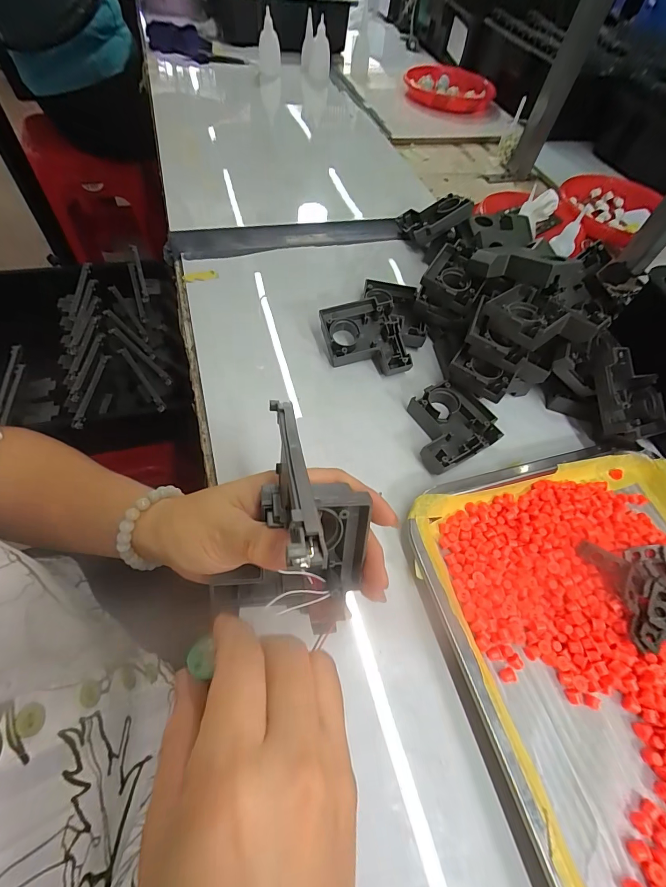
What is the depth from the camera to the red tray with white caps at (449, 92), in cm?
80.7
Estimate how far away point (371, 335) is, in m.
0.37
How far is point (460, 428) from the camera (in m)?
0.34
